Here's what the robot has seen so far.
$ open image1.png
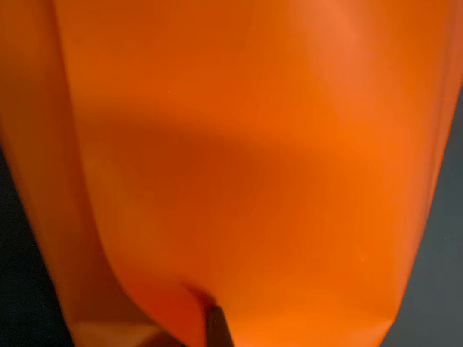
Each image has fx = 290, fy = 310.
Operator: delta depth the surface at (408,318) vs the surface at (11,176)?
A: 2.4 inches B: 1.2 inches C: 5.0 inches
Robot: C
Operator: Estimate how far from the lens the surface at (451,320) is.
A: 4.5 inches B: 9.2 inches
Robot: B
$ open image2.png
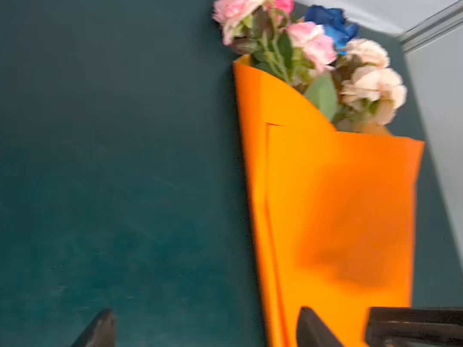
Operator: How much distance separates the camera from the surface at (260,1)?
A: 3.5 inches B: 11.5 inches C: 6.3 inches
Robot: B
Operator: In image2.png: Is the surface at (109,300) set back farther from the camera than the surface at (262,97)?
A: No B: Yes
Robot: A
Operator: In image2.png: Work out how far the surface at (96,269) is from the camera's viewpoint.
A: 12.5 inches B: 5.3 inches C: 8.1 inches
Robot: C
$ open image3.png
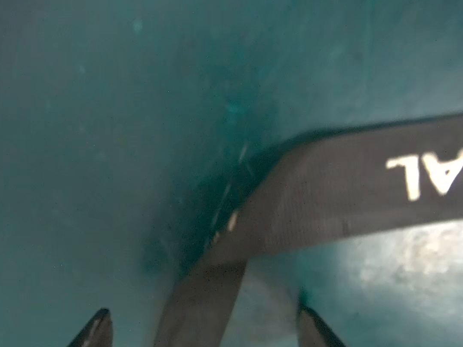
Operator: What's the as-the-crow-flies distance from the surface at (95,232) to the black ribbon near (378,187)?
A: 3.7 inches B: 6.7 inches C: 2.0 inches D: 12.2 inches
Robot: A
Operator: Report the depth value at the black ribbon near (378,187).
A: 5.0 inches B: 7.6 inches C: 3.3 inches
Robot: C
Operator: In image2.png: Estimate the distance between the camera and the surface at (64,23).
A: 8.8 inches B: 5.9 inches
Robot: A
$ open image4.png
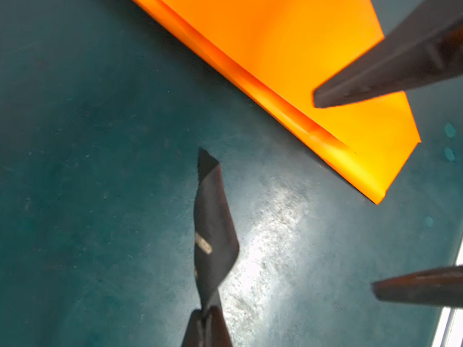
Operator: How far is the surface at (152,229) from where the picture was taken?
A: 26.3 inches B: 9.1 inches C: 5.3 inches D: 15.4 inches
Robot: B
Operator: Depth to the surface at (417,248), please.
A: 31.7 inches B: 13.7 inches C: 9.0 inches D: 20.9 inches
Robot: B
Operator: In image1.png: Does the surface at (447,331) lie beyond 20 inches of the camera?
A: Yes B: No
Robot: B
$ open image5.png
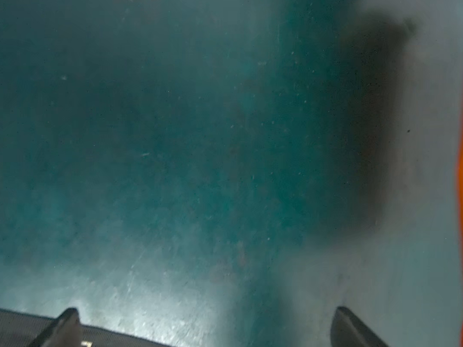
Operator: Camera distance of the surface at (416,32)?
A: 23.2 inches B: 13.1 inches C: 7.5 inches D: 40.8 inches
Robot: B
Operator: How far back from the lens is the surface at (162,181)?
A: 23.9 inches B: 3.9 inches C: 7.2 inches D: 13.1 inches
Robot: C
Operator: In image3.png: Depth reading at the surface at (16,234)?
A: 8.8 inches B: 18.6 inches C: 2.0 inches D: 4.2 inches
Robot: D
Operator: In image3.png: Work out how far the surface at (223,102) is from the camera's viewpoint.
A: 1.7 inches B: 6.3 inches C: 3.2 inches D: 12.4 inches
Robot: C
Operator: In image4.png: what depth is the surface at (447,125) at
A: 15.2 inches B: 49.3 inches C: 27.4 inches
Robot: A
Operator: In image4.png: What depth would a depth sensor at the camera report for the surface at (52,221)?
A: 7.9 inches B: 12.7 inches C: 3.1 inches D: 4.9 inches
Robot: A
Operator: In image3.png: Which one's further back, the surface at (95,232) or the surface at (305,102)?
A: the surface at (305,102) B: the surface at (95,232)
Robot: B
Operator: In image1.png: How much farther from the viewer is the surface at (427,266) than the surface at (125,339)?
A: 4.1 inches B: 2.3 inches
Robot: A
